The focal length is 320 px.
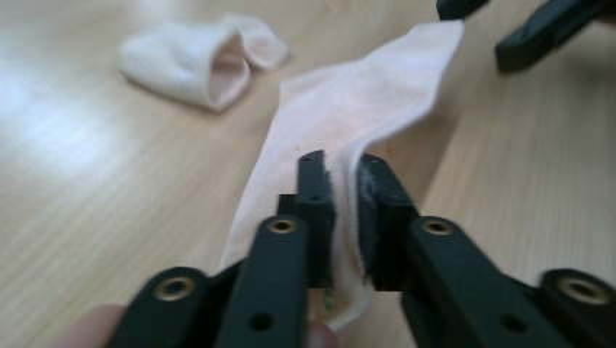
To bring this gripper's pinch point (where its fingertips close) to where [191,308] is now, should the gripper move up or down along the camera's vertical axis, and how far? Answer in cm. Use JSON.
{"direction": "down", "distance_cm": 1.6}

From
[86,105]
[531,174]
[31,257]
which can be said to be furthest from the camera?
[86,105]

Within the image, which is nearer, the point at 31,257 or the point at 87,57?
the point at 31,257

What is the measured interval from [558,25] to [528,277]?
107mm

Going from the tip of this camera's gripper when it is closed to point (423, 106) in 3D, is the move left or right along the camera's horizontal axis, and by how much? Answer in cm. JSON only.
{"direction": "right", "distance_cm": 3.6}

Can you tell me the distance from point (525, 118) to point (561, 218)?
7.7 centimetres

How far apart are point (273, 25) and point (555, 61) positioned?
0.231 m

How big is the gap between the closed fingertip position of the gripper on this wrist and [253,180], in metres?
0.048

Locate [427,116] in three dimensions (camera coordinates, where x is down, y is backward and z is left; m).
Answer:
(-0.037, -0.201, -0.076)

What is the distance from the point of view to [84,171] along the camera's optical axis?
0.547ft

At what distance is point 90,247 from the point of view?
0.140 m

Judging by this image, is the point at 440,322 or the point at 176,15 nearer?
the point at 440,322

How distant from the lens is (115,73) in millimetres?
225

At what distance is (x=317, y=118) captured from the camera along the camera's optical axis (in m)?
0.142

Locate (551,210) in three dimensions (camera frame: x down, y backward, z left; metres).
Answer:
(0.018, -0.156, -0.122)

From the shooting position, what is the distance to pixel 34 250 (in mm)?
138

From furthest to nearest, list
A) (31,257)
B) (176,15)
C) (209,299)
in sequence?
1. (176,15)
2. (31,257)
3. (209,299)

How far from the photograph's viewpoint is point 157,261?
5.36 inches

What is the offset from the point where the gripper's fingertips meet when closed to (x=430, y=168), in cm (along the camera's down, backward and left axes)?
(-1.0, -5.9, -5.7)

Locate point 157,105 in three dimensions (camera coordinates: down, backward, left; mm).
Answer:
(-45, -203, 97)

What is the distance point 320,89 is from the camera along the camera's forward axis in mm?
162

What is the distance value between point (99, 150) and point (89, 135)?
0.016 metres

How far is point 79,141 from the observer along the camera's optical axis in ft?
0.594

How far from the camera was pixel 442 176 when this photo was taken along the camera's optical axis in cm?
17.0

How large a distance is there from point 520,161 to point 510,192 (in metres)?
0.026

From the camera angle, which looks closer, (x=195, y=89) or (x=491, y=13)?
(x=195, y=89)

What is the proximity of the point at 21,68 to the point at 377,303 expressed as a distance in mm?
285
